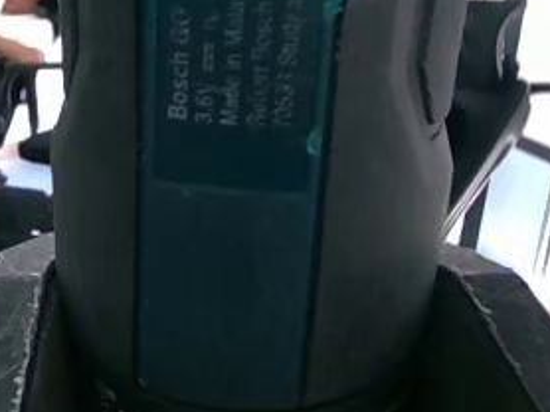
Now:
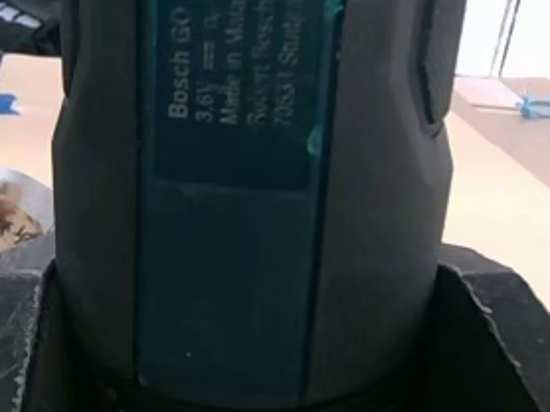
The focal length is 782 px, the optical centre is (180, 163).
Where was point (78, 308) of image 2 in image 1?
on the gripper
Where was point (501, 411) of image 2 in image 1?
on the gripper
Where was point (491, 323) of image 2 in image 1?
on the gripper
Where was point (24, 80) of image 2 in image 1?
hidden
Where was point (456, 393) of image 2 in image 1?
on the gripper
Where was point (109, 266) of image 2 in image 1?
on the gripper
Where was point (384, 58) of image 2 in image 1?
on the gripper
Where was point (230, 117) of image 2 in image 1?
moved
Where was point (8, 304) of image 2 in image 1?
on the gripper
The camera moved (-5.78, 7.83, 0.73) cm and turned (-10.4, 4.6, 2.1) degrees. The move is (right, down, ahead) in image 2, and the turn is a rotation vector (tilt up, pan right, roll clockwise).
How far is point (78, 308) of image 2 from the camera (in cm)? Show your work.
Match in image 1: it moves with the camera, so can't triangulate
Depth by eye ≈ 7.6 cm
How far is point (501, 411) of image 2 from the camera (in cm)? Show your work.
Match in image 1: it moves with the camera, so can't triangulate
Depth by eye ≈ 6.5 cm
